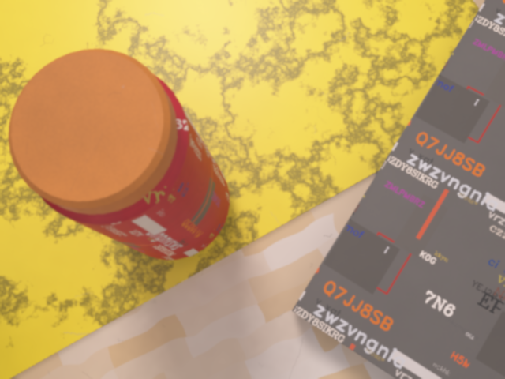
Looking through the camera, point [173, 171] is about 23.5 cm away.
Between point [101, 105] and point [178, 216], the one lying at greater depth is point [178, 216].
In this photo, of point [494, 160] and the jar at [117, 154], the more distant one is point [494, 160].
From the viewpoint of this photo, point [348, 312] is 31.5 cm away.
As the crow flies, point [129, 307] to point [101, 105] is 15.3 cm.
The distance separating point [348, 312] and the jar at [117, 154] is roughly 14.9 cm.
